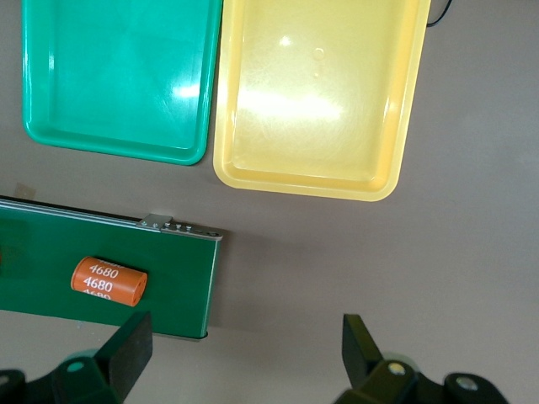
(1) Suppose the picture is rotated 180 degrees. Which side of the gripper would the orange cylinder at x=109, y=281 then be on, left or right?
(A) left (B) right
Solution: (B)
(2) Were the photo reflected across its horizontal midline, where would the orange cylinder at x=109, y=281 end up, left or right?
(A) right (B) left
Solution: (B)
